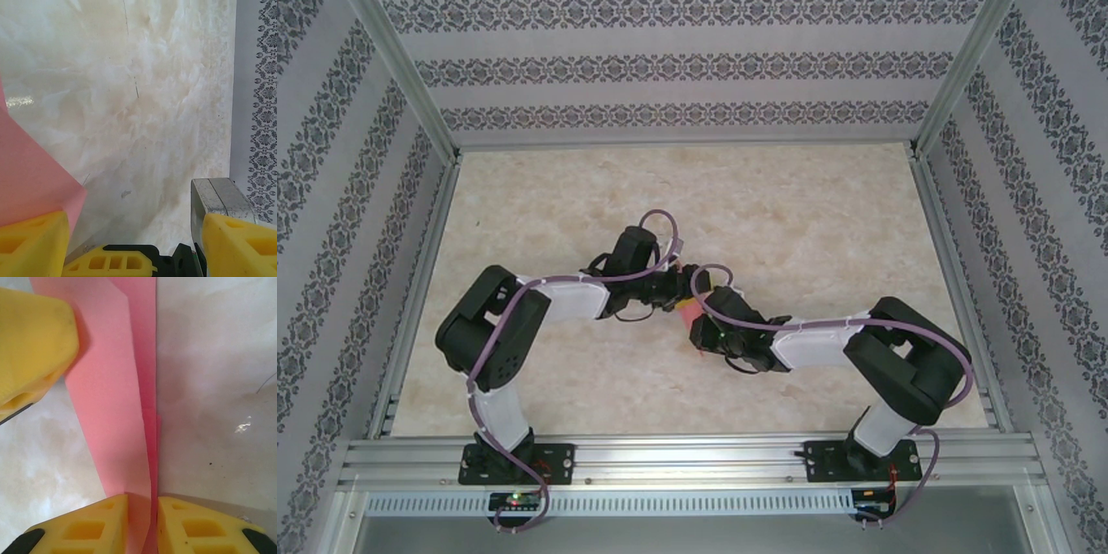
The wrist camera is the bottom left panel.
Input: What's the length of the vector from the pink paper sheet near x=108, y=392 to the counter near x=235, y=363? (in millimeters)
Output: Around 51 mm.
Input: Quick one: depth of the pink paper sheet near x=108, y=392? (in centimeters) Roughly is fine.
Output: 10 cm or so.
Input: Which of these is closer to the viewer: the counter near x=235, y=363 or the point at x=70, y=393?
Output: Pretty sure it's the counter near x=235, y=363.
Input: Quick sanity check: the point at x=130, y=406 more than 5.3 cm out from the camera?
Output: yes
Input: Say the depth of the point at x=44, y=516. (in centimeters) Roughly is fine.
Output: 13 cm or so.
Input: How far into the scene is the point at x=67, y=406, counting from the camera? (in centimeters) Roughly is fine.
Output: 12 cm or so.
